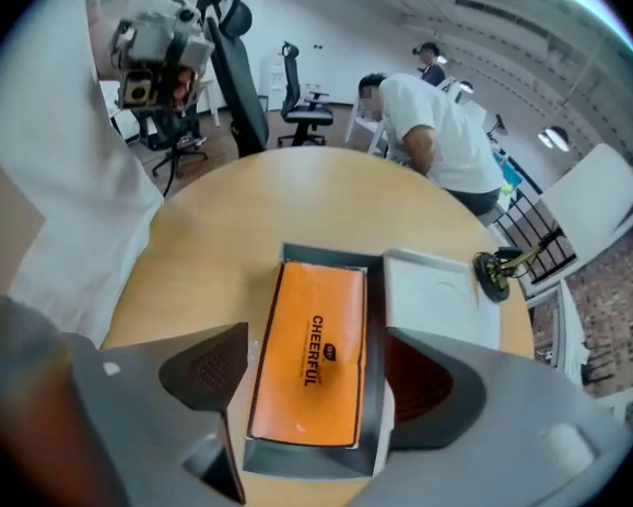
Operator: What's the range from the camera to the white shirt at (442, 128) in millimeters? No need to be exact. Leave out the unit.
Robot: 408
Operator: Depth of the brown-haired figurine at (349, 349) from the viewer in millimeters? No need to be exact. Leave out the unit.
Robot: Can't see any brown-haired figurine.
